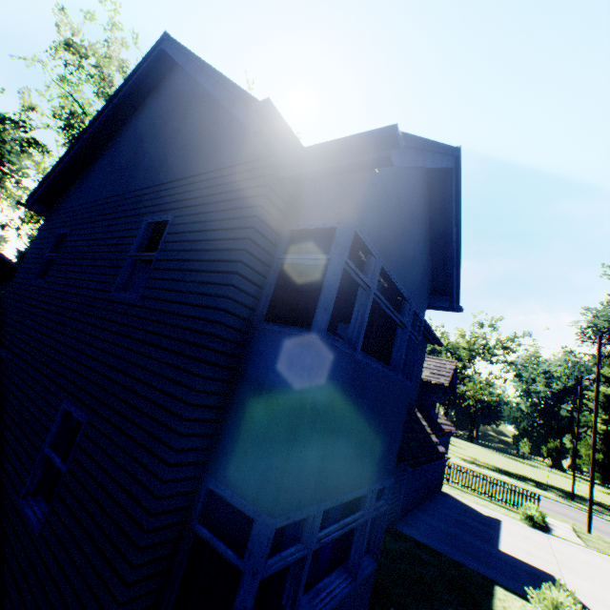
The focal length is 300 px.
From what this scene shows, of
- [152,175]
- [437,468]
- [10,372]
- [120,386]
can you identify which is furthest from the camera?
[437,468]

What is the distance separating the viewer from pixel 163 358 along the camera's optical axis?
161 inches

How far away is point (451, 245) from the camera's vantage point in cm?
646

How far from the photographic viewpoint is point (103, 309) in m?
5.57

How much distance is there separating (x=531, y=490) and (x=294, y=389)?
35665mm

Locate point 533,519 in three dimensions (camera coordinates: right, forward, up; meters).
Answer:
(12.12, 16.19, -11.41)

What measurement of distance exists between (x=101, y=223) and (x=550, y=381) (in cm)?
9403

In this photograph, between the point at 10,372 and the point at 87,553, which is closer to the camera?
the point at 87,553

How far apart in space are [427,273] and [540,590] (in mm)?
8846

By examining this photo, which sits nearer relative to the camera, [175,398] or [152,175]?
[175,398]

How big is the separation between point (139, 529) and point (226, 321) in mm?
2407

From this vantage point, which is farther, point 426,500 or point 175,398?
point 426,500

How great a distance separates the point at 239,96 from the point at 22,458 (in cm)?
686

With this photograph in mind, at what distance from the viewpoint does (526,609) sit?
7844 mm

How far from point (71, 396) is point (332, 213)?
17.0 feet

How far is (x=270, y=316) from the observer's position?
4.35 meters

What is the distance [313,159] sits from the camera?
3695 mm

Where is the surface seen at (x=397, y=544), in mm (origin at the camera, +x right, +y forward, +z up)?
(2864, 9398, -7387)

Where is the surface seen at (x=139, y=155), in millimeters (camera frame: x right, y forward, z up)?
(-4013, 7402, 3620)

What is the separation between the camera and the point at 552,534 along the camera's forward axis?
15.4 meters

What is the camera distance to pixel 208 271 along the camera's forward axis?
4.25 m

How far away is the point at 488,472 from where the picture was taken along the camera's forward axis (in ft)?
104

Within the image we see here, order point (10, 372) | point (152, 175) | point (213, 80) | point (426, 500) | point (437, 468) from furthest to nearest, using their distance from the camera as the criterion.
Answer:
point (437, 468)
point (426, 500)
point (10, 372)
point (152, 175)
point (213, 80)
